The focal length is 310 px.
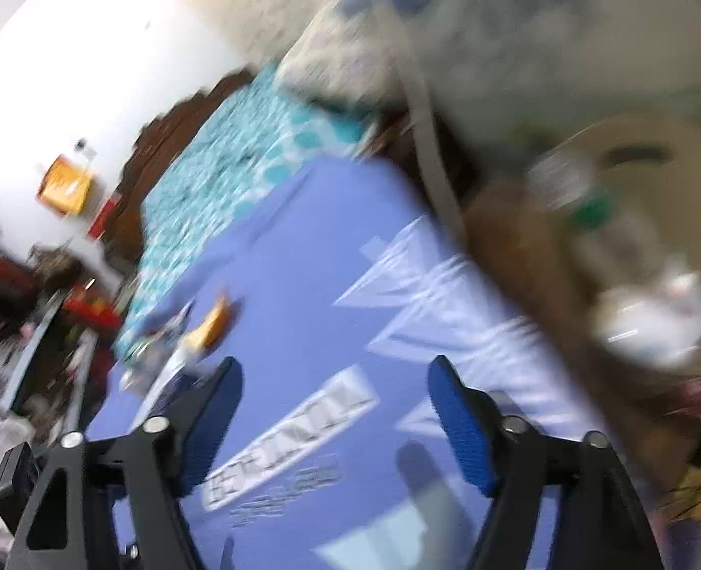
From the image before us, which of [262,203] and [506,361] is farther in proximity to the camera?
[262,203]

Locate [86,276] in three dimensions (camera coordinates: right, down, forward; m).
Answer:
(-2.000, -0.064, 1.749)

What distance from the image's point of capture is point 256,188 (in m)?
0.580

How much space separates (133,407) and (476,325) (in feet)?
1.914

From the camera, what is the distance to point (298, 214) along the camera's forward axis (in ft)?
1.291

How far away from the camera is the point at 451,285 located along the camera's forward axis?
180 millimetres

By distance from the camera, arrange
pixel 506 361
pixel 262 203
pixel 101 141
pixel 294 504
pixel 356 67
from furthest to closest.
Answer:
pixel 101 141
pixel 262 203
pixel 356 67
pixel 294 504
pixel 506 361

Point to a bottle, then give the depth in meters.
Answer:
(584, 203), 0.153 meters

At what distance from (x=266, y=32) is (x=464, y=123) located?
183.9 centimetres

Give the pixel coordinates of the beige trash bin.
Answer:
(661, 146)

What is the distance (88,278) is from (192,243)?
5.846ft

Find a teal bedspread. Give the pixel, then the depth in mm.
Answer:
[243, 152], 1018 mm

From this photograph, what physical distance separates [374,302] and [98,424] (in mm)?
839

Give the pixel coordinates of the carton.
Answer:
(166, 366)

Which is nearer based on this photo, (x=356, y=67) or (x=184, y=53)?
(x=356, y=67)

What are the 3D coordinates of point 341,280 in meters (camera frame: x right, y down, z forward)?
(-0.008, -0.004, 0.263)

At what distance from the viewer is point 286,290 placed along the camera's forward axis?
0.310 meters

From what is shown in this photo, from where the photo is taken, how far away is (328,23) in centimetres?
39.0

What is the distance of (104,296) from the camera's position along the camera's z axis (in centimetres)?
180.2

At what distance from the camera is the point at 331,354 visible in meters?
0.218

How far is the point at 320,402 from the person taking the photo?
198mm
